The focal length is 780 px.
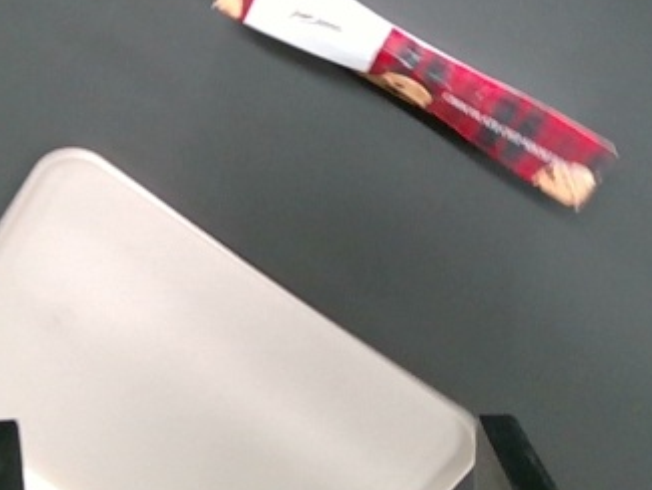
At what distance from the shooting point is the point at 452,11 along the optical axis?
1.633 feet

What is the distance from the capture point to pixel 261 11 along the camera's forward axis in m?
0.487

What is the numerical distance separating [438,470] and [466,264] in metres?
0.163

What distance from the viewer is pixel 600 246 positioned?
0.546 meters

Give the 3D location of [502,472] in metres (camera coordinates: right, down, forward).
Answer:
(0.028, 0.036, 0.130)

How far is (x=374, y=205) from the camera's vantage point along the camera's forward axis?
0.544 m

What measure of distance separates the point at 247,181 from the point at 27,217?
0.159 m

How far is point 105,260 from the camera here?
0.556 m

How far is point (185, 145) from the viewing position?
1.746ft

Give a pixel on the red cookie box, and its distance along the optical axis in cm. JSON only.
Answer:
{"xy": [416, 73], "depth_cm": 49.4}

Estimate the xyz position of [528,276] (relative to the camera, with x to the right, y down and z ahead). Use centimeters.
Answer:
(14.2, 2.1, 55.6)

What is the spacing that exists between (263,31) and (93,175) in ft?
0.516

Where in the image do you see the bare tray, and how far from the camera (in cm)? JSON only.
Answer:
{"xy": [185, 404], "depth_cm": 59.5}

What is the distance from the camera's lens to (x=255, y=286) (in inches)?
22.16

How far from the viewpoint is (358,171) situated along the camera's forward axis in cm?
53.7

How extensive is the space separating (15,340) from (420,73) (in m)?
0.352
